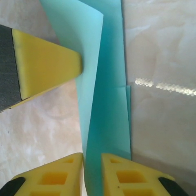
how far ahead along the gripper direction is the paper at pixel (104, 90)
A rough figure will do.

Around 2 centimeters forward.

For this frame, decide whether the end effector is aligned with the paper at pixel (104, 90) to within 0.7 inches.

No

